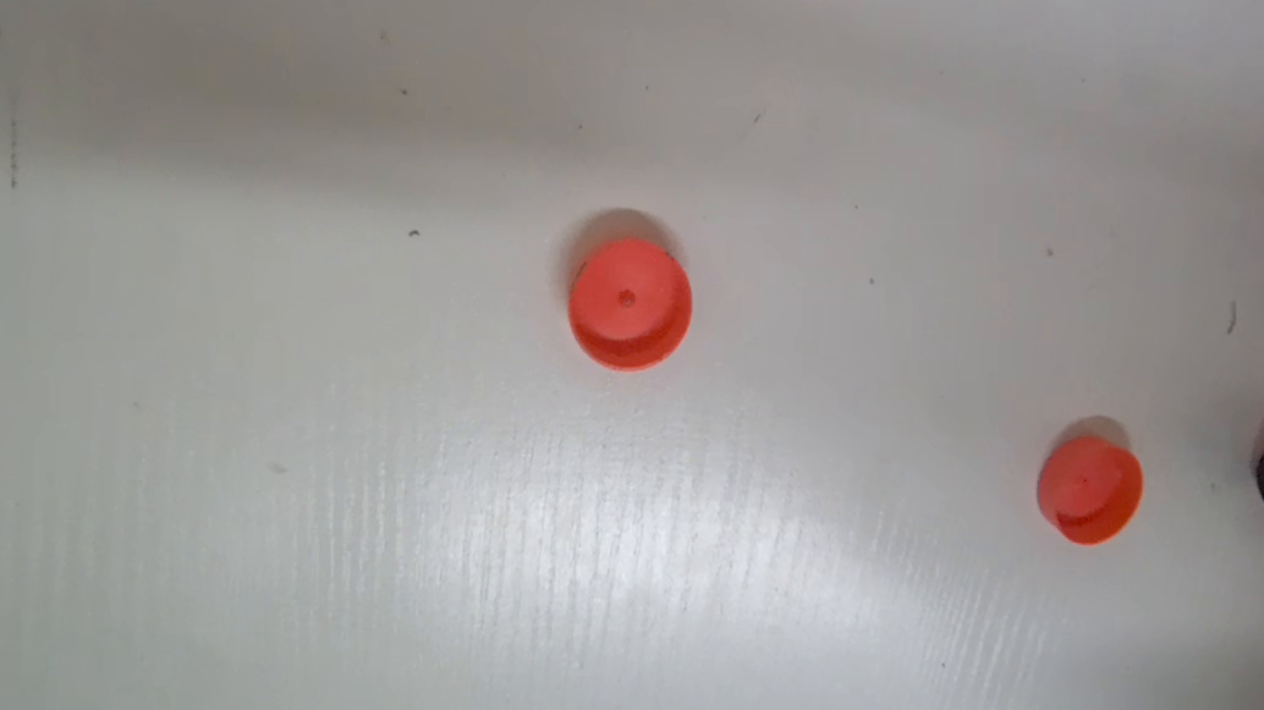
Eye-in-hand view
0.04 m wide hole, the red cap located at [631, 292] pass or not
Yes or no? yes
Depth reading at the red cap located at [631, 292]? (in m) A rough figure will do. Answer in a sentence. It's roughly 0.18 m from the lens.
